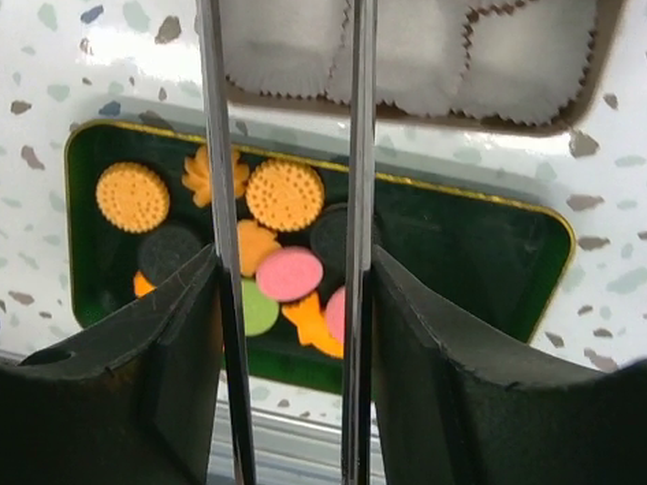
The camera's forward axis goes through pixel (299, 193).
Output the position of the dark round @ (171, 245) relative to the camera: x, y, z in inches, axes x right, y down, z forward. (-3.3, 1.3, 13.8)
To reach the orange cookie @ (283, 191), what x, y, z offset in inches should be added to the fingertip position? Axes are the camera's: x right, y down, z forward. (-0.3, -0.7, 7.1)
